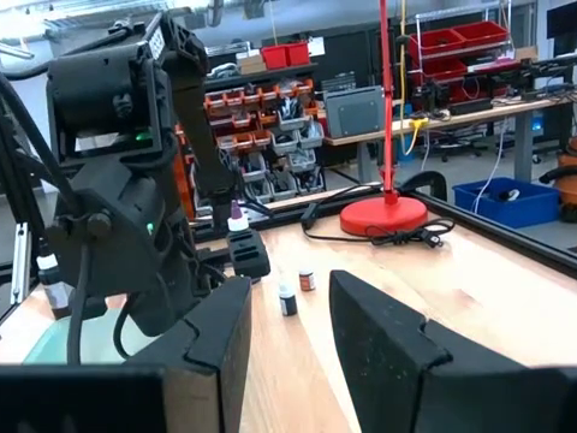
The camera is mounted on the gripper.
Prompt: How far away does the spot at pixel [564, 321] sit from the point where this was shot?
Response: About 0.379 m.

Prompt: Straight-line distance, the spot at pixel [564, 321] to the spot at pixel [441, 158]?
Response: About 3.772 m.

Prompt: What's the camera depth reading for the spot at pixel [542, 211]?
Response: About 2.462 m.

